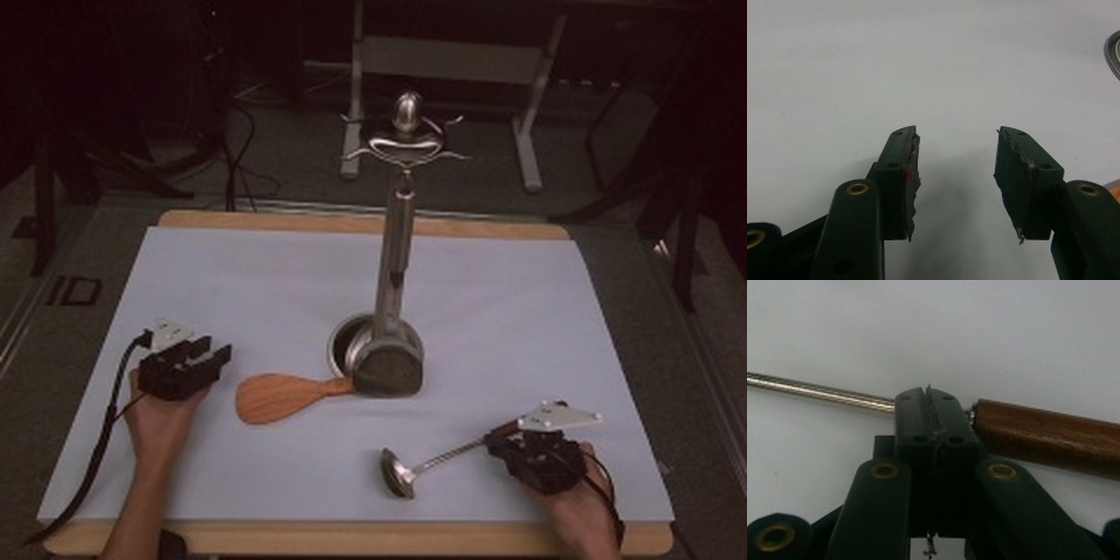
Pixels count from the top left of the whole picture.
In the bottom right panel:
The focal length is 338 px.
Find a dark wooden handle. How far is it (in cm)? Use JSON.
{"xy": [1097, 445], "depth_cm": 11.1}
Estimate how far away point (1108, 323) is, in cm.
14.4
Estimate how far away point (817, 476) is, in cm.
12.8
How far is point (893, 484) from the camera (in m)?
0.069
